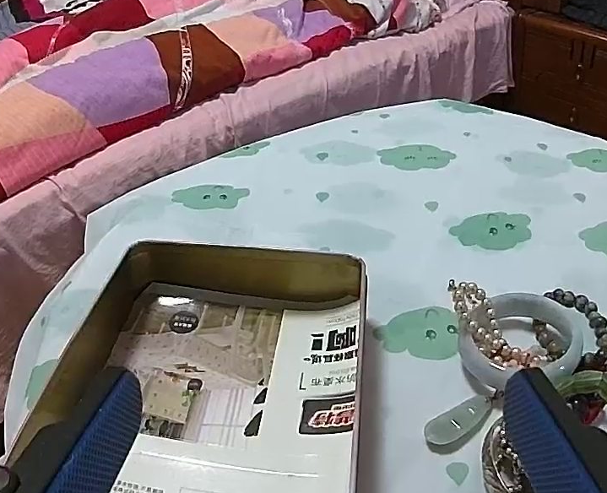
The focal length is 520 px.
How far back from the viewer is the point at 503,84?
162.0 centimetres

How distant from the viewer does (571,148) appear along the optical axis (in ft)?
1.534

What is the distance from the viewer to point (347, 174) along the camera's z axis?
46.4cm

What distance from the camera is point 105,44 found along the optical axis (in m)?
1.033

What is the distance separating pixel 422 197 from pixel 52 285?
0.679 m

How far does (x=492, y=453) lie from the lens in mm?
230

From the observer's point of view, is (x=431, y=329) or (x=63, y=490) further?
(x=431, y=329)

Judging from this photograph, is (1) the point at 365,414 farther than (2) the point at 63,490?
Yes

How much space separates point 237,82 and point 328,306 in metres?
0.851

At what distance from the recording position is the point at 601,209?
0.391m

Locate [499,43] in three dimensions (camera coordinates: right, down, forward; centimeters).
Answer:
(64.3, -66.7, 153.2)

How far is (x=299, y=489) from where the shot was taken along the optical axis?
0.232 m

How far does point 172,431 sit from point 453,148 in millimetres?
364

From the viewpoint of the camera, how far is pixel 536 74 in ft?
5.166

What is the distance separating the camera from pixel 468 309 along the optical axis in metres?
0.286

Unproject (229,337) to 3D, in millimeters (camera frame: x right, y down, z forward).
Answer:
(-46, 57, 319)

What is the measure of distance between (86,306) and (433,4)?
1450 mm

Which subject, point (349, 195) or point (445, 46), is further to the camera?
point (445, 46)

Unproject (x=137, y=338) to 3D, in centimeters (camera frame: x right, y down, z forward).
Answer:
(-10.6, 5.9, 31.5)

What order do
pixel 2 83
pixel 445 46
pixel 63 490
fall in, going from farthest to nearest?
1. pixel 445 46
2. pixel 2 83
3. pixel 63 490

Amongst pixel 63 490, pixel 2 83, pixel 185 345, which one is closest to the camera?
pixel 63 490

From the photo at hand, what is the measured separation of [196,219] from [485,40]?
1.405m

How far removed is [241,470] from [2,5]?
2.199 metres
